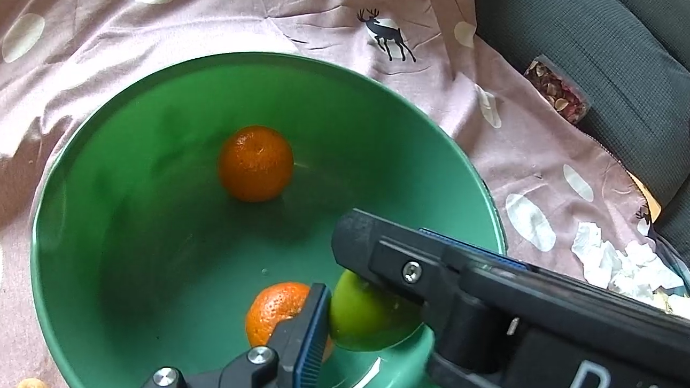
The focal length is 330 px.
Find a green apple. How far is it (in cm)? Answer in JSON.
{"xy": [367, 317], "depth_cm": 9.5}
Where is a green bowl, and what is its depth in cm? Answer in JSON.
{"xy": [119, 247], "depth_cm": 13.0}
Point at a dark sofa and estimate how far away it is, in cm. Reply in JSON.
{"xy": [600, 1], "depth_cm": 47.2}
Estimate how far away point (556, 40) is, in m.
0.484
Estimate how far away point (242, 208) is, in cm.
18.9
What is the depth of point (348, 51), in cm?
36.3
